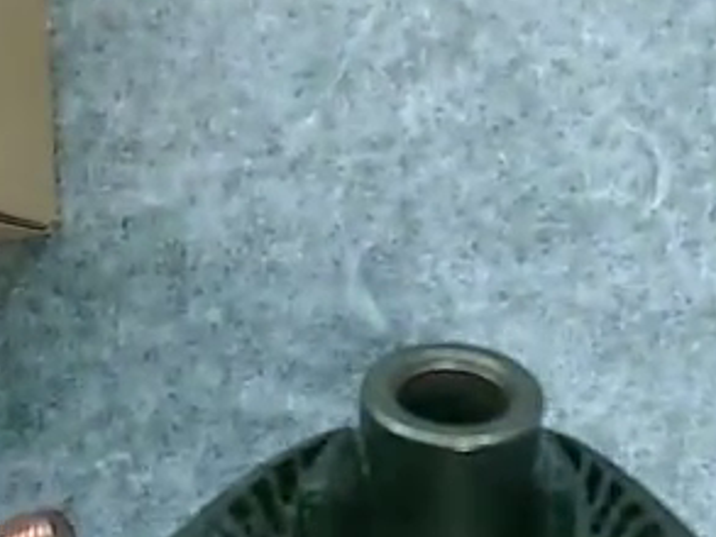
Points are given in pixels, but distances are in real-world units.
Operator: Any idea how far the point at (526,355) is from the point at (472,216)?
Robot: 2.5 cm
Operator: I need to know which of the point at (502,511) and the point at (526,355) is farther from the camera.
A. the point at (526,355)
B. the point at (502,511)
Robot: A
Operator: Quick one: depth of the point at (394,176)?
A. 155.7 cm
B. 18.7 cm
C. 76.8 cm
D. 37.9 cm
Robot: B
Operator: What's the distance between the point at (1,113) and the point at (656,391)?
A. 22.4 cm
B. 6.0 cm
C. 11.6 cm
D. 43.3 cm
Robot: C
